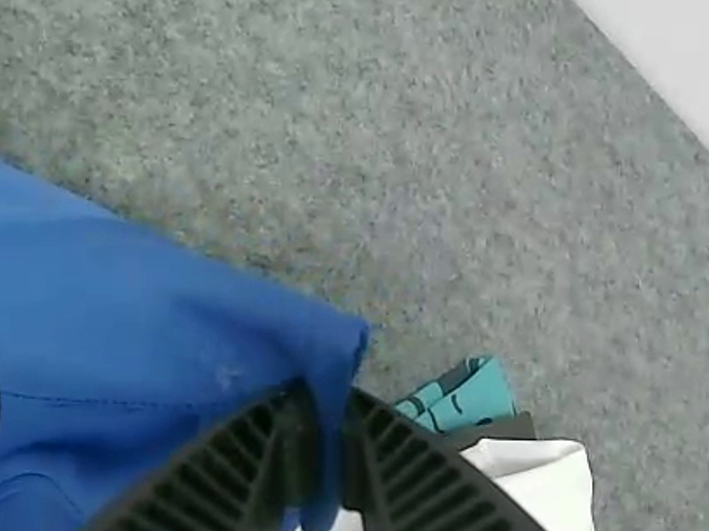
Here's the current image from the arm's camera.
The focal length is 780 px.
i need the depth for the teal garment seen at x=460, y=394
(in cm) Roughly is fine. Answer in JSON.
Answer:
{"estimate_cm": 37}
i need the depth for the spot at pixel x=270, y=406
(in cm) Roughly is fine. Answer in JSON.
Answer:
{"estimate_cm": 13}
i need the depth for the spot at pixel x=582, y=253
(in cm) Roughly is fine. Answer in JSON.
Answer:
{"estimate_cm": 45}
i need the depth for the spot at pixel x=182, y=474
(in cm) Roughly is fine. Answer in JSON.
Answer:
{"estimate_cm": 11}
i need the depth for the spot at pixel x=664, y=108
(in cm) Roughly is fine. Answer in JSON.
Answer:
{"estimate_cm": 52}
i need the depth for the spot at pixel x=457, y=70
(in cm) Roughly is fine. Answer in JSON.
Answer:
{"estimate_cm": 42}
